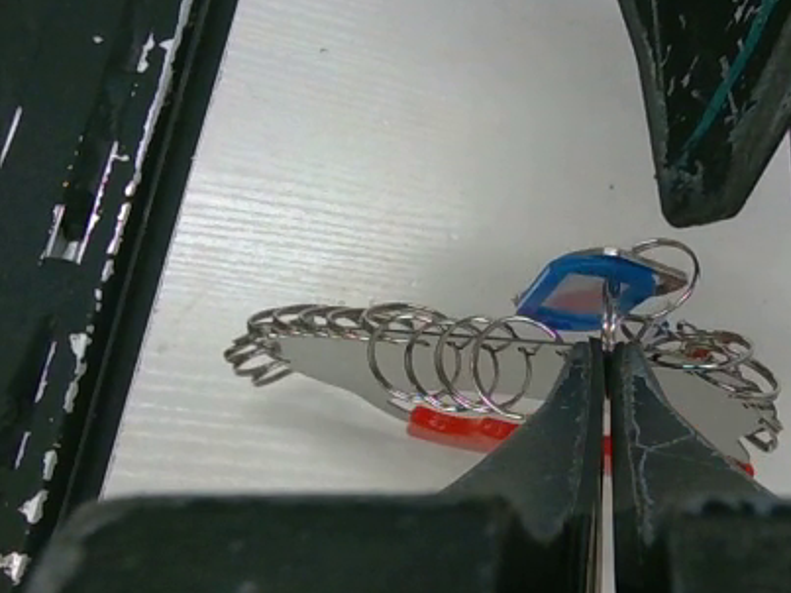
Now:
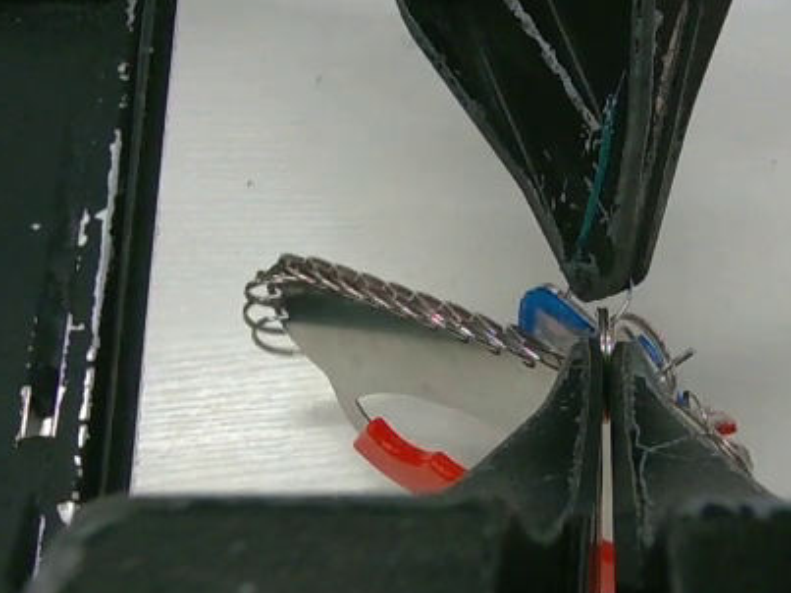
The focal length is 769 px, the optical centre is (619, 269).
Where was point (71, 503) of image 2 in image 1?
[84, 335]
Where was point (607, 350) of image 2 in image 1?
on the gripper
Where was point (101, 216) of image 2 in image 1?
[166, 46]
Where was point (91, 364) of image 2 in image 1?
[128, 199]
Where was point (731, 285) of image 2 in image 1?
[774, 281]
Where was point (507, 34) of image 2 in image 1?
moved
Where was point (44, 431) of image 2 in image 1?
[69, 254]
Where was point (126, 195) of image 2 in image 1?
[195, 28]
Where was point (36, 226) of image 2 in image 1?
[97, 39]
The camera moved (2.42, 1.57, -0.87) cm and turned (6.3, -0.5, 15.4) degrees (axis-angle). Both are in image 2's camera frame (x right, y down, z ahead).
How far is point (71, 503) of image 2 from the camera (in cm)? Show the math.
In image 1: (84, 335)
Lens distortion: too large to triangulate
Depth ≈ 24.4 cm
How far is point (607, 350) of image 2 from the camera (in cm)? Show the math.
In image 1: it moves with the camera, so can't triangulate
Depth ≈ 13.9 cm
